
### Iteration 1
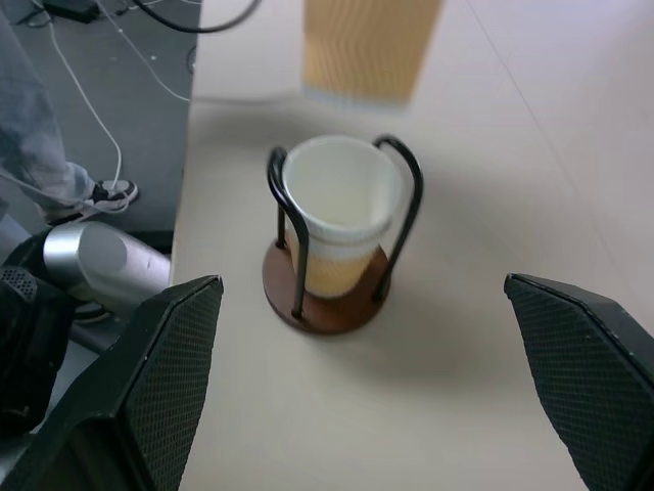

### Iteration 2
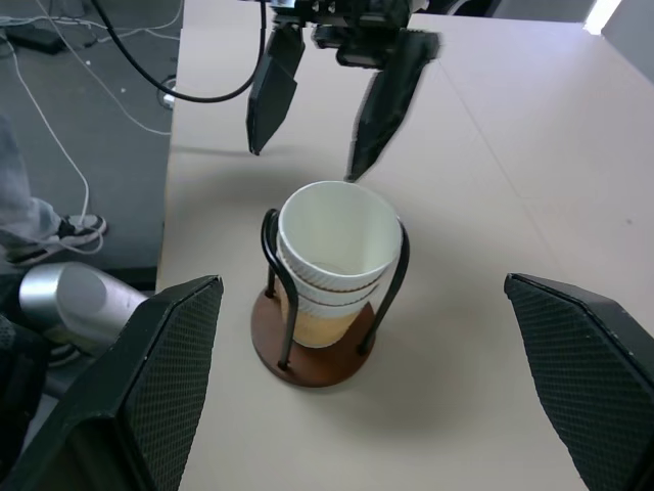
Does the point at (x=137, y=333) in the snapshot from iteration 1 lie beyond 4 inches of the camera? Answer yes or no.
no

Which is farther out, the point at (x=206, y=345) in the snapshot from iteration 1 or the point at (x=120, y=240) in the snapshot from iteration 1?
the point at (x=120, y=240) in the snapshot from iteration 1

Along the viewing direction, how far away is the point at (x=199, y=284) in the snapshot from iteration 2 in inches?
3.5 inches

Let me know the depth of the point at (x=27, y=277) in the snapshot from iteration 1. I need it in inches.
14.6 inches

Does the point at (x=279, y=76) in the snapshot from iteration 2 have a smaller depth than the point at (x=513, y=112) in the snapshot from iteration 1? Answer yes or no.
yes

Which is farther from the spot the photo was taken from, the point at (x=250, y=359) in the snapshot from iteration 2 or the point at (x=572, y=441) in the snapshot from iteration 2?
the point at (x=250, y=359) in the snapshot from iteration 2

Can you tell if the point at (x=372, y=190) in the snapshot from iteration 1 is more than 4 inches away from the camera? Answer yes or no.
yes

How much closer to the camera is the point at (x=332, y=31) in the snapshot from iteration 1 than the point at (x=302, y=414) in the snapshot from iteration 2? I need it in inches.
2.9 inches

